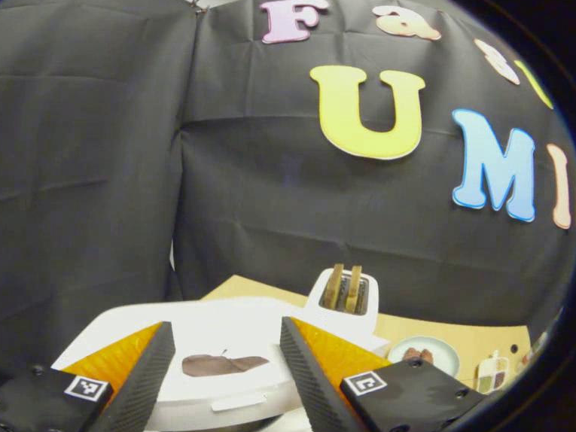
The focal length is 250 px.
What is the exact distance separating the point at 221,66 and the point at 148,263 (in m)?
0.92

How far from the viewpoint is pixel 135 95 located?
0.60 meters

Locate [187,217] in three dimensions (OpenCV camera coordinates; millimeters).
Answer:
(-391, 8, 877)

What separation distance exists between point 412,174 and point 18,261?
1.17 metres

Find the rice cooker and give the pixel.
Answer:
[220,368]

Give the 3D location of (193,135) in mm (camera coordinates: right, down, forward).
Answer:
(-340, -353, 807)

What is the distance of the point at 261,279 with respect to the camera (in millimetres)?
826

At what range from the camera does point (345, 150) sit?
26.19 inches

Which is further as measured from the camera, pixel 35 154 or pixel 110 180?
pixel 110 180

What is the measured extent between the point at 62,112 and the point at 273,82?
67.5cm

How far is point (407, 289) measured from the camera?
0.67 meters

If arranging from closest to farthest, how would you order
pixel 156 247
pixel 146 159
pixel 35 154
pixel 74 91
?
pixel 35 154 → pixel 74 91 → pixel 146 159 → pixel 156 247

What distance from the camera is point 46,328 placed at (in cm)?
39.8

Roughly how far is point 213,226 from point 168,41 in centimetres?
88.2

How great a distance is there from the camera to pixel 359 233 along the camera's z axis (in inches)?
27.47

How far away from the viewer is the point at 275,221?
2.530ft

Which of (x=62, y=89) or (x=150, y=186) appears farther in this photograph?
(x=150, y=186)

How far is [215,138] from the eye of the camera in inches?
30.92
